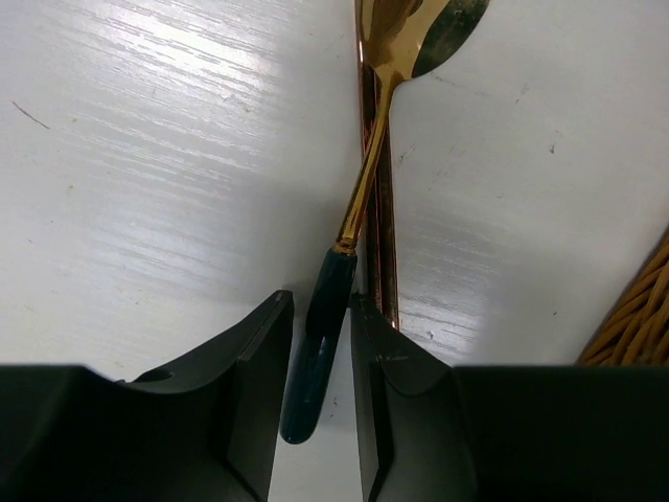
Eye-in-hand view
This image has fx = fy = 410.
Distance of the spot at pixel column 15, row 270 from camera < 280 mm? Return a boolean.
true
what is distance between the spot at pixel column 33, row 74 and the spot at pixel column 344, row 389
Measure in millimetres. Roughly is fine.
Straight line: 151 mm.
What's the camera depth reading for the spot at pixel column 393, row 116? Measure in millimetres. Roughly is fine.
The camera is 129 mm from the spot at pixel column 393, row 116.
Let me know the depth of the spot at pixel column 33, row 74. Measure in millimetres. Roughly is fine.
Roughly 120 mm from the viewpoint.
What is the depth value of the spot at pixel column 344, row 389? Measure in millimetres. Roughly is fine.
168 mm.
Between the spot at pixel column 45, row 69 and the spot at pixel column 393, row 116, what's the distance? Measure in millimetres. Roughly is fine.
Straight line: 105 mm.
